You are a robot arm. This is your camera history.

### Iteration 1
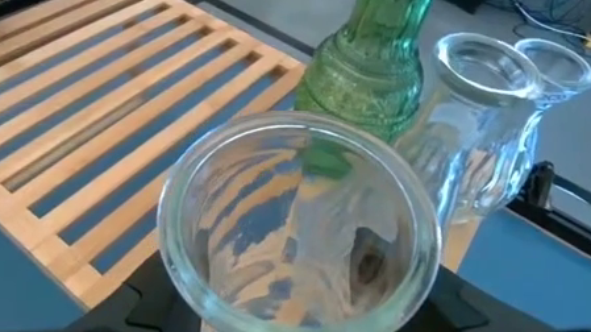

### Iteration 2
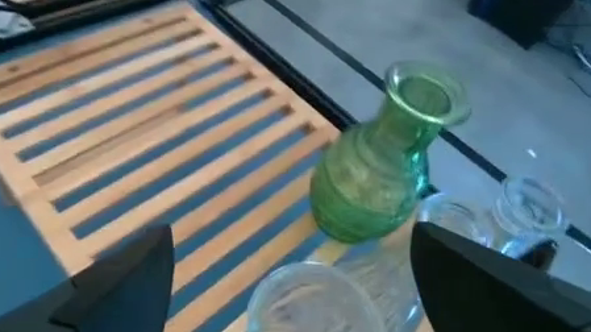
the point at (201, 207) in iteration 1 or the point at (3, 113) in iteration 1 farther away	the point at (3, 113) in iteration 1
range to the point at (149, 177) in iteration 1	279 mm
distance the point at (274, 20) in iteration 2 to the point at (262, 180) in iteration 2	2064 mm
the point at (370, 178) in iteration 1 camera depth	91 mm
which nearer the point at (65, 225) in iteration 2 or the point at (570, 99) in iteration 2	the point at (65, 225) in iteration 2
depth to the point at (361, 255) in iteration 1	98 mm
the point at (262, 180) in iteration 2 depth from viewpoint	345 mm
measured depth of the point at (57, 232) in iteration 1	225 mm
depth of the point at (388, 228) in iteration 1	88 mm
